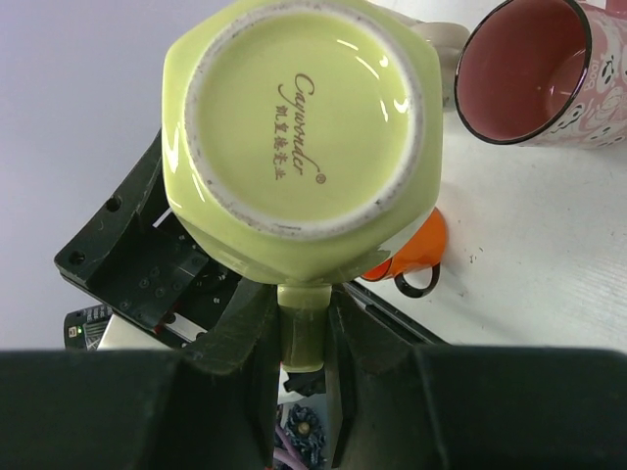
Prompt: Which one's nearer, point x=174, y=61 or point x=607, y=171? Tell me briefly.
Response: Point x=174, y=61 is nearer the lens.

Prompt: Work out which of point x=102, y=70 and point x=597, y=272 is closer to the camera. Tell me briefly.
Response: Point x=597, y=272 is nearer the lens.

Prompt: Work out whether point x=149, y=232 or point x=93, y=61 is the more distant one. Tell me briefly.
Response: The more distant is point x=93, y=61.

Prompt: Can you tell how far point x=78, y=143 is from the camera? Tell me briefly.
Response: Approximately 547mm.

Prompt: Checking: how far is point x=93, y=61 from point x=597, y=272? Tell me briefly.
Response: Around 635mm.

